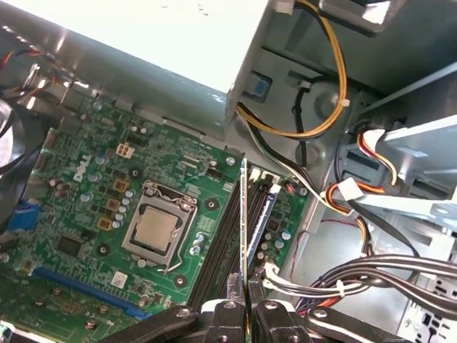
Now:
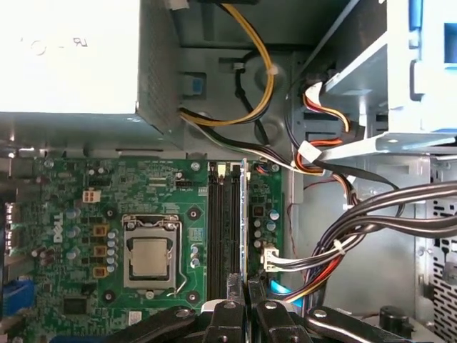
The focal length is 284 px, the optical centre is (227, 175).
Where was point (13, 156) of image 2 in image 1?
[67, 85]
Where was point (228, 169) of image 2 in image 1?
[260, 176]
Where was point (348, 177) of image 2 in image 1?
[370, 227]
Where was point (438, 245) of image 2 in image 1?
[426, 323]
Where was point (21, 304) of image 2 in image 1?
[21, 224]
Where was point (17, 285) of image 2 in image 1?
[24, 206]
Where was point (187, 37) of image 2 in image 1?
[269, 40]
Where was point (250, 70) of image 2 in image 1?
[314, 92]
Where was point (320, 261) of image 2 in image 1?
[316, 294]
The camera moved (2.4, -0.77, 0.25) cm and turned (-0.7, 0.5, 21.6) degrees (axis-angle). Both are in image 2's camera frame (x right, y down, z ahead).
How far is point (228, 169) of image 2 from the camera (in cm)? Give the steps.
In image 1: (260, 176)
Lens distortion: small
With the camera's turn undone = (260, 176) rotated by (0.7, -0.5, -21.6) degrees = (255, 161)
Shift in x = 255 - 228 = 27 px
Pixels from centre = 255 - 227 = 28 px
Depth = (focal length * move right - pixels from centre * move ahead) / shift = (284 * 2.4 - 28 * 0.25) / 27 = (681.6 - 7) / 27 = 674.6 / 27 = 25.0 cm
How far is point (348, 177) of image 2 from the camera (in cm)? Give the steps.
In image 1: (370, 227)
Lens distortion: small
With the camera's turn undone = (370, 227) rotated by (0.7, -0.5, -21.6) degrees = (375, 168)
Shift in x = 375 - 348 = 27 px
Pixels from centre = 375 - 227 = 148 px
Depth = (focal length * move right - pixels from centre * move ahead) / shift = (284 * 2.4 - 148 * 0.25) / 27 = (681.6 - 37) / 27 = 644.6 / 27 = 23.9 cm
